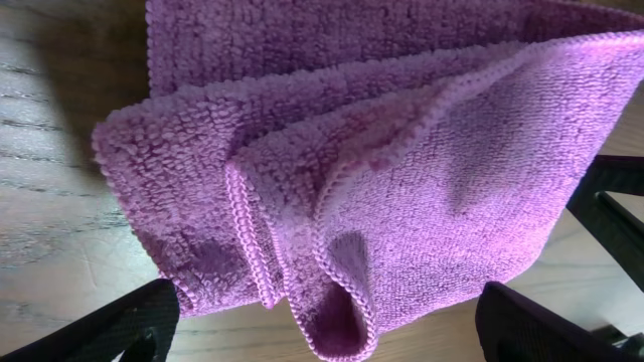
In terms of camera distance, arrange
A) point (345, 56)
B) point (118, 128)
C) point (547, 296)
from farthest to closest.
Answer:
point (547, 296)
point (345, 56)
point (118, 128)

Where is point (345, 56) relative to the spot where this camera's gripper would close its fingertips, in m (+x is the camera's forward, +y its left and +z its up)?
(0.006, -0.007, 0.073)

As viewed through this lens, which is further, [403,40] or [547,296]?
[547,296]

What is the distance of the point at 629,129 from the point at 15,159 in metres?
0.318

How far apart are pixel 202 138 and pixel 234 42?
29 mm

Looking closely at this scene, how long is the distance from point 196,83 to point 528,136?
107 millimetres

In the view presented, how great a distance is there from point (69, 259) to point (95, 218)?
19mm

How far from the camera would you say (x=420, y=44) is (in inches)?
4.21

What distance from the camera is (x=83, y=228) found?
10.4cm

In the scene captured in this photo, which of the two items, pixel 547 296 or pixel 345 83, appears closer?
pixel 345 83

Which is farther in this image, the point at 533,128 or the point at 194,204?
the point at 533,128

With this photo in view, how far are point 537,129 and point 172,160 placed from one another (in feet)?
0.373

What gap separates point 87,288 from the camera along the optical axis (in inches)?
4.57

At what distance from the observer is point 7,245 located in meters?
0.098

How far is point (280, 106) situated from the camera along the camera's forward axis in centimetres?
8.6

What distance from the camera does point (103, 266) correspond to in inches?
4.51

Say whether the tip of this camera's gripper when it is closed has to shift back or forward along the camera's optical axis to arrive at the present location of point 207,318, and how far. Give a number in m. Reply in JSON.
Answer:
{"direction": "forward", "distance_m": 0.054}

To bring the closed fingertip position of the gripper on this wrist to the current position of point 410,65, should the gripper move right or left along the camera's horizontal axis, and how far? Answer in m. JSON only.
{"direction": "right", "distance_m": 0.027}

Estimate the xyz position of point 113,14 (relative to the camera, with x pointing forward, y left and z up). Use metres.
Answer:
(0.080, 0.052, 0.041)

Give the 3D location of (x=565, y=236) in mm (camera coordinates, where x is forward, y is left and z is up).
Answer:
(268, -199, -46)

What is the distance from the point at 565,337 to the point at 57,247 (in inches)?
5.49

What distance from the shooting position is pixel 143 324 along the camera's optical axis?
7.9cm

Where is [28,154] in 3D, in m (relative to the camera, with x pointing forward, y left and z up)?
(0.088, 0.081, 0.007)

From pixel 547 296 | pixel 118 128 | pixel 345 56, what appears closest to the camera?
pixel 118 128

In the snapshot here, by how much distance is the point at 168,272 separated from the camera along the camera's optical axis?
0.306 ft

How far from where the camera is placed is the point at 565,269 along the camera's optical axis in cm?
31.1

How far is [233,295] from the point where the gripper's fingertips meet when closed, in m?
0.029
